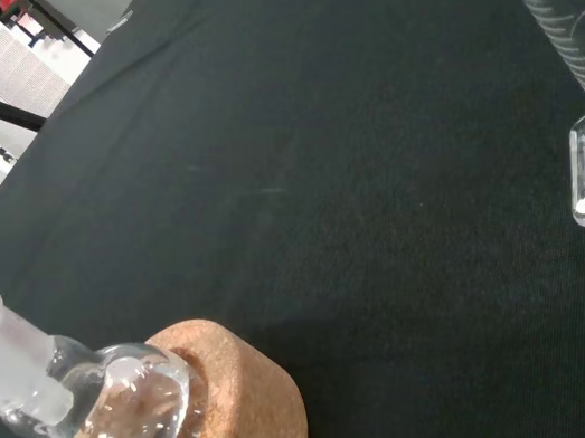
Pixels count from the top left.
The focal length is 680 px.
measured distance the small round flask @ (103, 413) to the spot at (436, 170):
133 mm
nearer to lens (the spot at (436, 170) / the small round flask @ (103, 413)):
the small round flask @ (103, 413)
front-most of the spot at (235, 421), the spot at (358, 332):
the spot at (235, 421)
